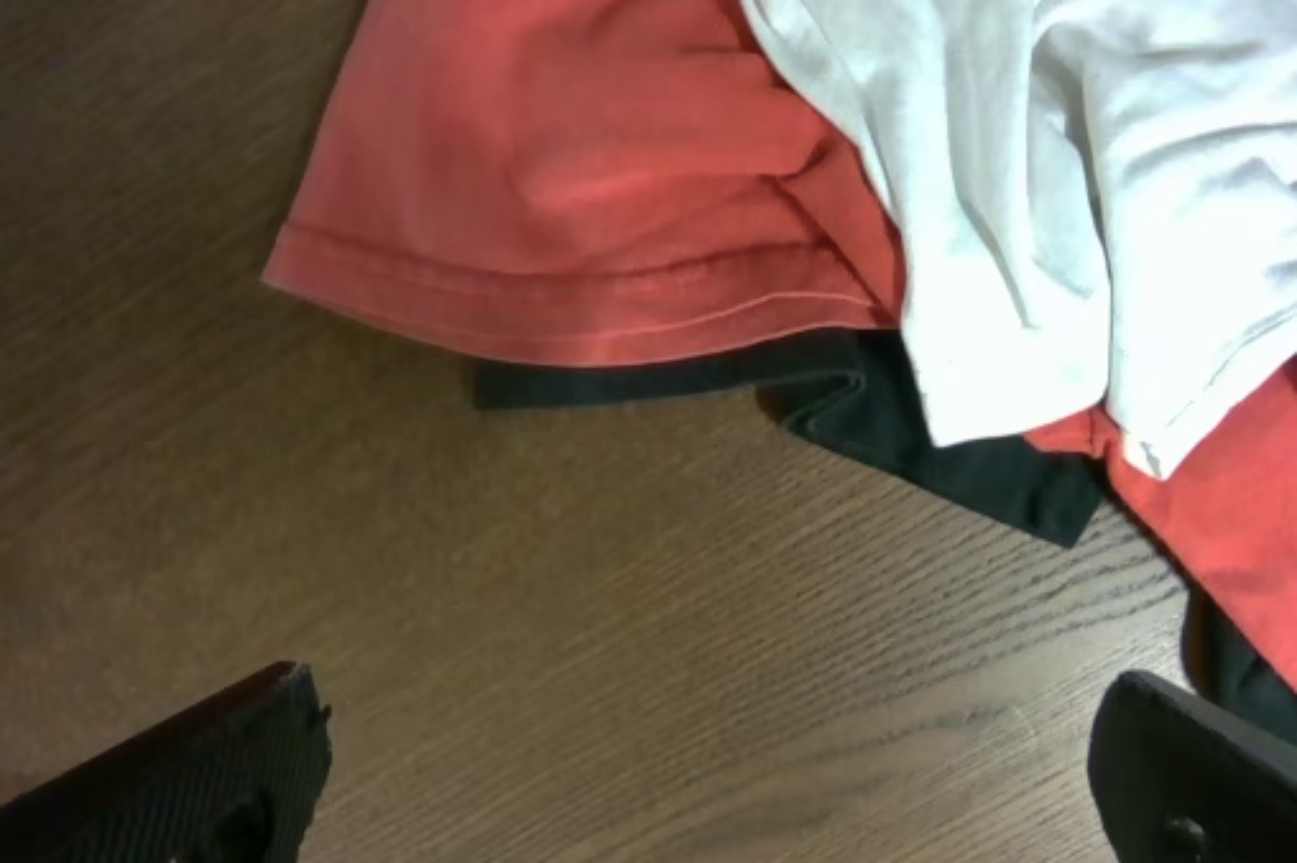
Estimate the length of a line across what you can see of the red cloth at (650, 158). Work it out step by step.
Real size ≈ 13.0 cm
Opposite edges: (312, 158), (856, 158)
Size in pixels = 856 − 312 = 544 px
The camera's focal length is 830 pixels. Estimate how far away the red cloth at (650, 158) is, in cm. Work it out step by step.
Depth = focal length × real size ÷ size in pixels = 830 × 13.0 ÷ 544 = 19.8 cm
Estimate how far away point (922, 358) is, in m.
0.186
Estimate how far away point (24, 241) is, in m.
0.204
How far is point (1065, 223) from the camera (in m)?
0.175
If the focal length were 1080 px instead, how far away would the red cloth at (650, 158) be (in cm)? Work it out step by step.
Depth = focal length × real size ÷ size in pixels = 1080 × 13.0 ÷ 544 = 25.8 cm
